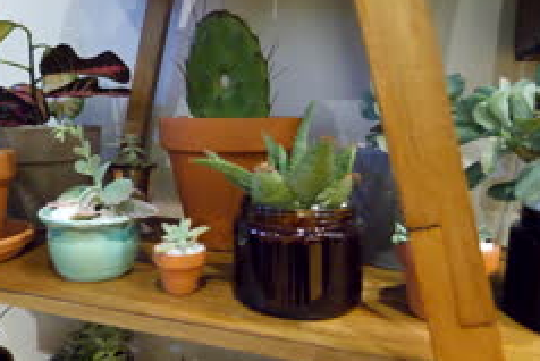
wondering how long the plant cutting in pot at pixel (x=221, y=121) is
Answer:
22.8 centimetres
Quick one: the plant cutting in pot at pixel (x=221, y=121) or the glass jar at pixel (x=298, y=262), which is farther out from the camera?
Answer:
The plant cutting in pot
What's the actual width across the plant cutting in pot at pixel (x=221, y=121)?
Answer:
13.1 centimetres
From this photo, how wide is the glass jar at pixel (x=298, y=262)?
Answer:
9.2 centimetres
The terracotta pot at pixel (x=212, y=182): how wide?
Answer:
10.9 centimetres
